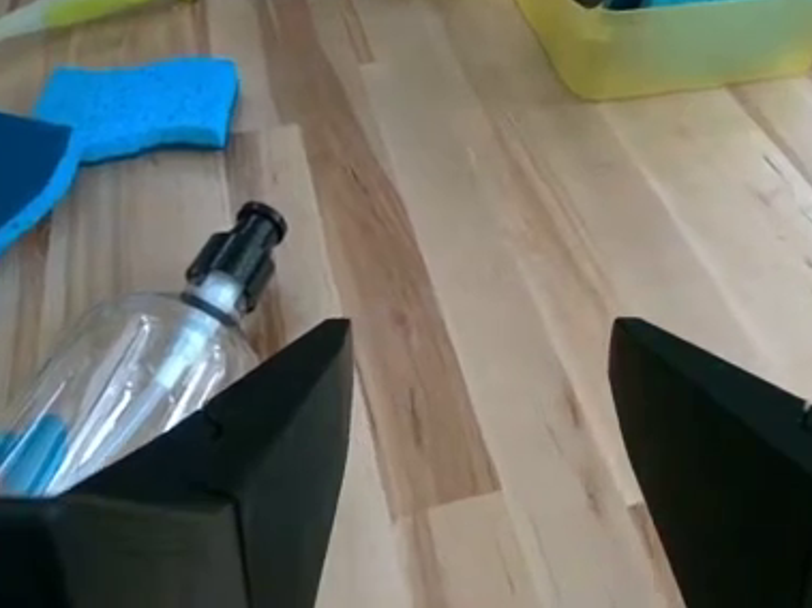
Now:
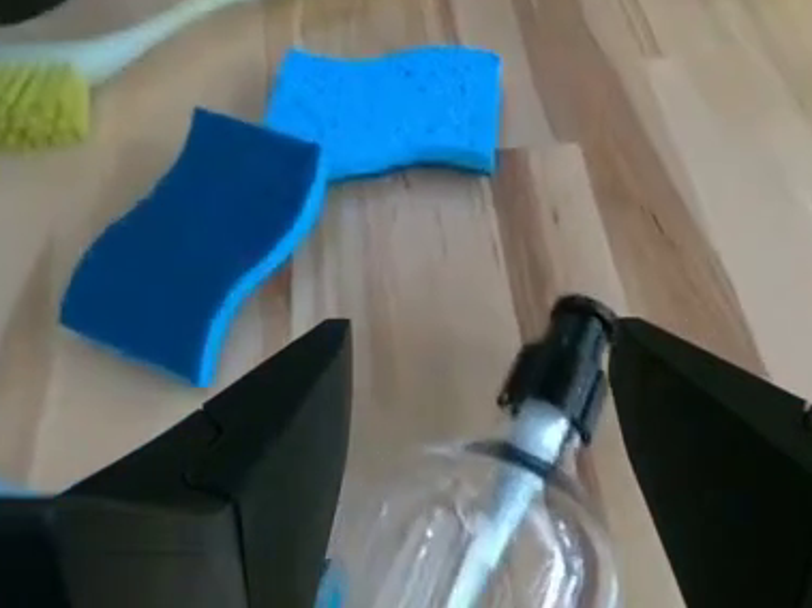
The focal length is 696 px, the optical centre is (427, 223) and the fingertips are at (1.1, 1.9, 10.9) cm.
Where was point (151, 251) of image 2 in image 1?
out of view
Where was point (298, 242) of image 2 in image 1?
[54, 205]
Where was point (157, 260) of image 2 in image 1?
out of view
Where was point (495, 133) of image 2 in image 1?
[227, 117]
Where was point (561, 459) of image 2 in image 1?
[233, 309]
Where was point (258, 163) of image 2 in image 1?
[16, 143]
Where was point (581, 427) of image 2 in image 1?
[247, 288]
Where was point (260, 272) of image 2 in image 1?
[16, 226]
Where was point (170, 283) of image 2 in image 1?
out of view
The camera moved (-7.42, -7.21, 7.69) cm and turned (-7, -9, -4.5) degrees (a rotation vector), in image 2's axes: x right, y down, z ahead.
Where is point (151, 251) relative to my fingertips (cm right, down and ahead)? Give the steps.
In image 1: out of view, so can't triangulate
Depth by eye ~ 27.2 cm
Right of the camera = (x - centre x) * depth / focal length = (151 - 427) * 27.2 / 696 = -10.8 cm
Down from the camera = (y - centre y) * depth / focal length = (251 - 223) * 27.2 / 696 = 1.1 cm
Offset = (right, down, depth) - fingertips = (-10.8, 1.1, 27.2) - (1.1, 1.9, 10.9) = (-11.9, -0.8, 16.3) cm
Is that point where the fingertips would close? no
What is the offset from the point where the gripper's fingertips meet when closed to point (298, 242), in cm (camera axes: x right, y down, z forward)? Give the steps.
In image 1: (54, 205)
Lens distortion: small
With the camera's turn undone = (54, 205) rotated by (7, 9, 4.5) degrees = (187, 100)
Shift in y = 100 - 242 = -142 px
Pixels from centre = 100 - 223 = -123 px
Depth = (focal length * move down - pixels from centre * move ahead) / shift = (696 * (-7.21) - (-123) * 7.69) / (-142) = (-5018.16 - (-945.87)) / (-142) = -4072.29 / (-142) = 28.7 cm
Right of the camera = (x - centre x) * depth / focal length = (298 - 427) * 28.7 / 696 = -5.3 cm
Down from the camera = (y - centre y) * depth / focal length = (242 - 223) * 28.7 / 696 = 0.8 cm
Offset = (right, down, depth) - fingertips = (-5.3, 0.8, 28.7) - (1.1, 1.9, 10.9) = (-6.4, -1.1, 17.8) cm
Is that point where the fingertips would close? no
